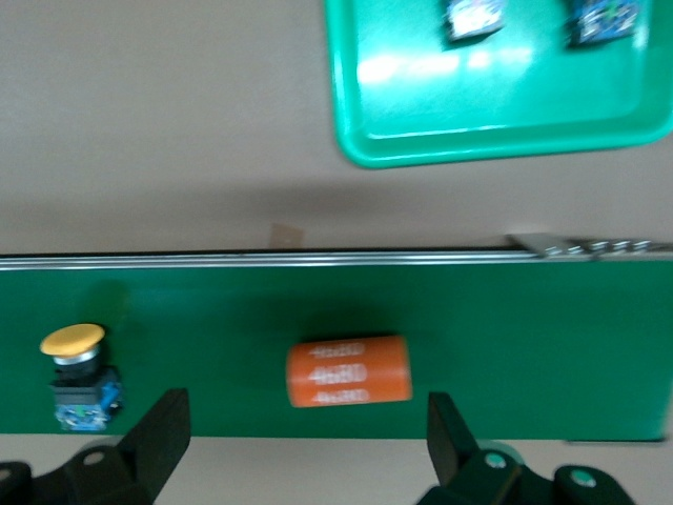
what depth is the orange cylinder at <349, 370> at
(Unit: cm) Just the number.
27.8

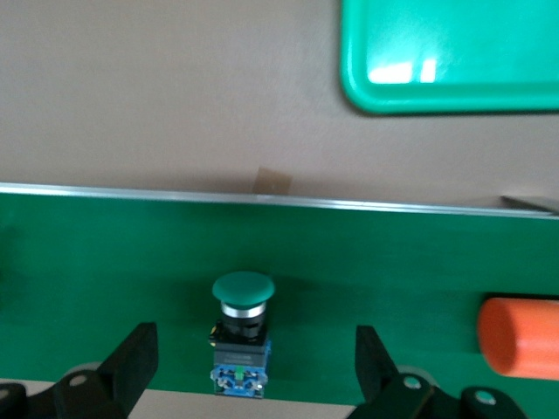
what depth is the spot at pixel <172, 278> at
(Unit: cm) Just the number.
22.9

